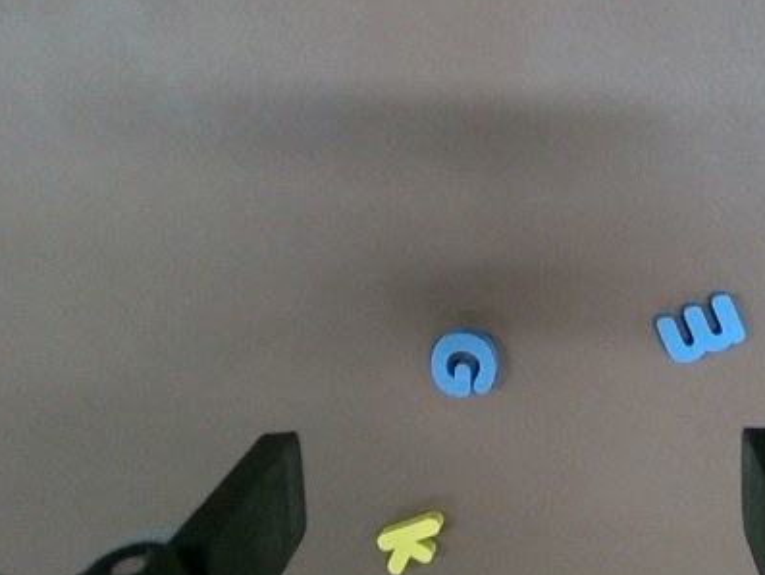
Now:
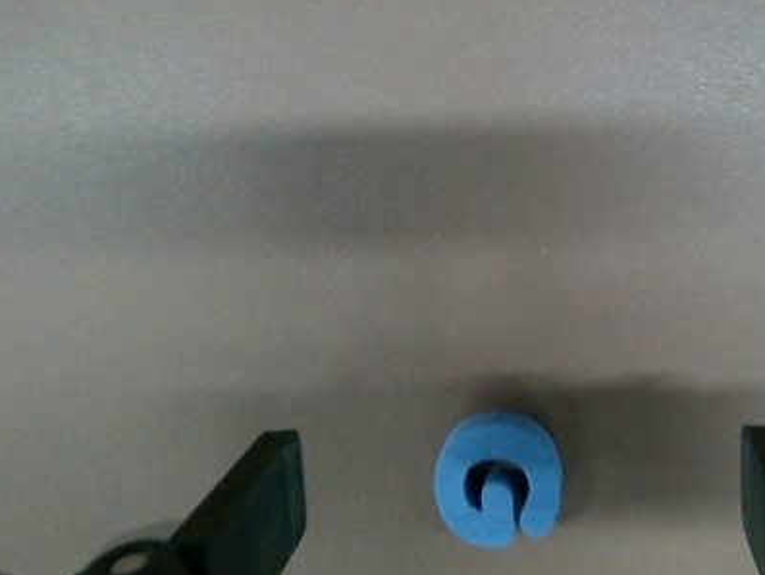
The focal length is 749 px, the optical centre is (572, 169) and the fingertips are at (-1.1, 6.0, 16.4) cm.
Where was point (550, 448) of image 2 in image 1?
[492, 348]
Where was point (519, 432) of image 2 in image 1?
[477, 338]
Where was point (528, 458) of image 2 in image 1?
[480, 353]
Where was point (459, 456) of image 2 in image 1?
[445, 348]
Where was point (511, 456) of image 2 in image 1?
[471, 350]
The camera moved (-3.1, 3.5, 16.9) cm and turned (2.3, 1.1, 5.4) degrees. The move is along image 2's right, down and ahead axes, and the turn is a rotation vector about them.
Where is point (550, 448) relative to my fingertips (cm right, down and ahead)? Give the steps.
In image 1: (492, 348)
Lens distortion: small
Corrected for the turn = (492, 348) rotated by (-2.3, -1.1, -5.4) degrees = (495, 388)
Disparity in y = 388 - 448 = -60 px
Pixels from centre = 388 - 169 = 219 px
Depth = (focal length × move down - pixels from centre × move ahead) / disparity = (749 × 3.5 - 219 × 16.9) / (-60) = (2621.5 - 3701.1) / (-60) = -1079.6 / (-60) = 18.0 cm
Right of the camera = (x - centre x) × depth / focal length = (550 - 572) × 18.0 / 749 = -0.5 cm
Down from the camera = (y - centre y) × depth / focal length = (448 - 169) × 18.0 / 749 = 6.7 cm
From the fingertips = (right, down, depth) - fingertips = (-0.5, 6.7, 18.0) - (-1.1, 6.0, 16.4) = (0.6, 0.7, 1.6) cm
Between the fingers? no
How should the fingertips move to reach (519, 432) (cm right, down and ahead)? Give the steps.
In image 1: (477, 338)
Lens distortion: small
Corrected for the turn = (477, 338) rotated by (-2.3, -1.1, -5.4) degrees = (479, 379)
Disparity in y = 379 - 432 = -53 px
Pixels from centre = 379 - 169 = 210 px
Depth = (focal length × move down - pixels from centre × move ahead) / disparity = (749 × 3.5 - 210 × 16.9) / (-53) = (2621.5 - 3549) / (-53) = -927.5 / (-53) = 17.5 cm
Right of the camera = (x - centre x) × depth / focal length = (519 - 572) × 17.5 / 749 = -1.2 cm
Down from the camera = (y - centre y) × depth / focal length = (432 - 169) × 17.5 / 749 = 6.1 cm
From the fingertips = (right, down, depth) - fingertips = (-1.2, 6.1, 17.5) - (-1.1, 6.0, 16.4) = (-0.1, 0.1, 1.1) cm
Between the fingers? maybe
